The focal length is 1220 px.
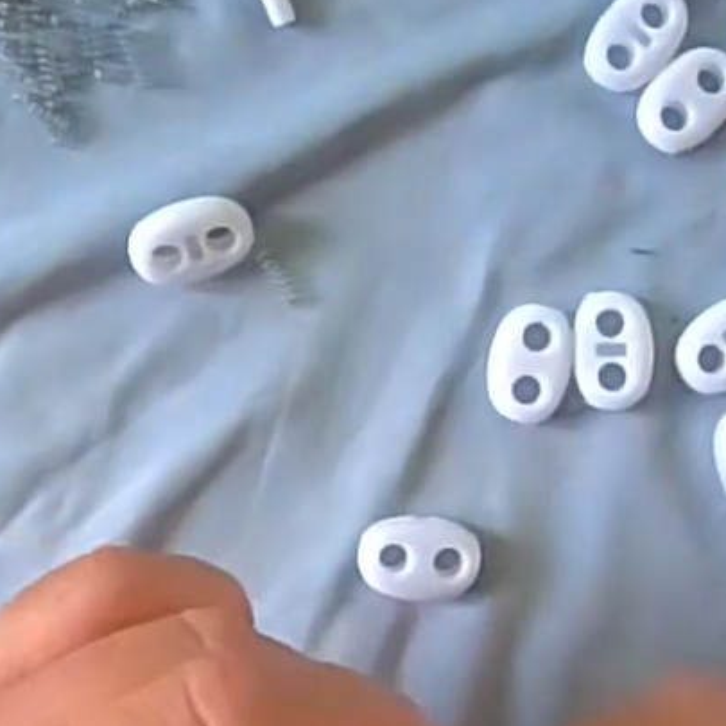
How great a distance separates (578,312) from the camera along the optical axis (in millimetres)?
229

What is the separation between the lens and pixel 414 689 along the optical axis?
23.4 centimetres

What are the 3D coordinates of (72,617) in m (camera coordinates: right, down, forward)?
(-0.039, 0.035, 0.174)

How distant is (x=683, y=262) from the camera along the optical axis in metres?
0.23

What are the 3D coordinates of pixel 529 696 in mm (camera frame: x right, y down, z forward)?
(32, 63, 233)

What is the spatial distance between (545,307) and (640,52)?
0.05 metres

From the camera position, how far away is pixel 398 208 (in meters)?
0.23

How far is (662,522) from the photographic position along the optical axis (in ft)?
0.76

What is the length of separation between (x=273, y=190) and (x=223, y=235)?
0.041ft

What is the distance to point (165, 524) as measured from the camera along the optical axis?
0.23 m

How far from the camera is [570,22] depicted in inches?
8.99

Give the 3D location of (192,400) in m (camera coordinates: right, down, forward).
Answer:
(-0.032, 0.007, 0.234)

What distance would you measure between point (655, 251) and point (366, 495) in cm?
7.2

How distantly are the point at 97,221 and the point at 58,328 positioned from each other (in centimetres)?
2.1

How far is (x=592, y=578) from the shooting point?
0.23 m

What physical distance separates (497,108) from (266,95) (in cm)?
4.4

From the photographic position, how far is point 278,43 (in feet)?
0.76

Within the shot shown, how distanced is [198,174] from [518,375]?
0.07 m
